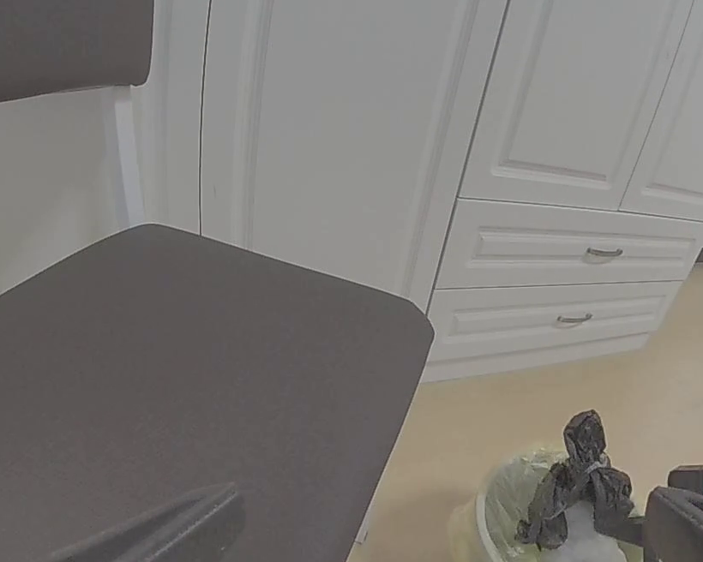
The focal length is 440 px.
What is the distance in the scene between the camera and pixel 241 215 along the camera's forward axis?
0.65 m

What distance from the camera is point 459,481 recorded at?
0.75 metres

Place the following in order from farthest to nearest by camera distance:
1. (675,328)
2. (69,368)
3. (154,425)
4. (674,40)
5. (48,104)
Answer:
(675,328), (674,40), (48,104), (69,368), (154,425)

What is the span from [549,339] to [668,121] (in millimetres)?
570

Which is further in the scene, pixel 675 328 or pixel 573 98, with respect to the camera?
pixel 675 328

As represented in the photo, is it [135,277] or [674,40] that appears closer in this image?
[135,277]

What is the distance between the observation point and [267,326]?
37.6 centimetres

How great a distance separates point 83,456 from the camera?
0.24 metres

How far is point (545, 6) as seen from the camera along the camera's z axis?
56.1cm

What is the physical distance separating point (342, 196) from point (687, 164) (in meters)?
0.78

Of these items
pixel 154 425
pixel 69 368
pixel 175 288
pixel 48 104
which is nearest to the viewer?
pixel 154 425

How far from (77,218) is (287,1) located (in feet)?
1.32

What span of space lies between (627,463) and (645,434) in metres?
0.12

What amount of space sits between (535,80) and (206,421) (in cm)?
66.0

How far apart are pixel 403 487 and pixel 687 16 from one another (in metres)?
1.03

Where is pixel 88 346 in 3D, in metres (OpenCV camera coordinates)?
(-0.204, 0.050, 0.325)

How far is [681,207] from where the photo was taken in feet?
2.84

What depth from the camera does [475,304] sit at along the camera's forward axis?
2.831ft

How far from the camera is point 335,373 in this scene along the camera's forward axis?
338mm

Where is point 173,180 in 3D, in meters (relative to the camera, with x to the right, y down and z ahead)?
(-0.247, -0.136, 0.597)

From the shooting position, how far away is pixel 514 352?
0.99 meters

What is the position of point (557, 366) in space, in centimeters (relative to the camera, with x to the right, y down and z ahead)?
(53.2, 22.7, 106.5)

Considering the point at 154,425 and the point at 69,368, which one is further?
the point at 69,368
